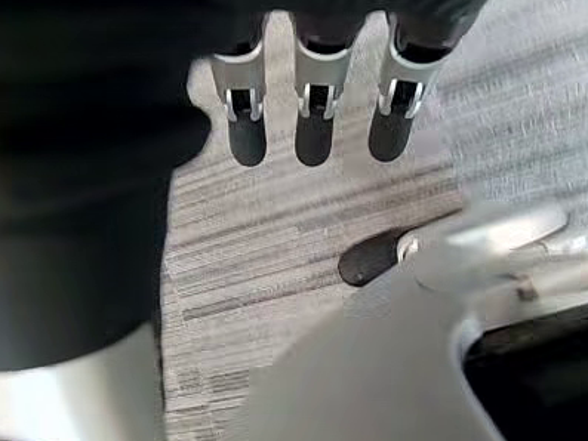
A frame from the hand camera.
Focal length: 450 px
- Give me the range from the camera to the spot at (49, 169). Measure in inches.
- 2.0 in.
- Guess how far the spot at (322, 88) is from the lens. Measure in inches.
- 7.2 in.
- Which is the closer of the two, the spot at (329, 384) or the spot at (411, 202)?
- The spot at (329, 384).
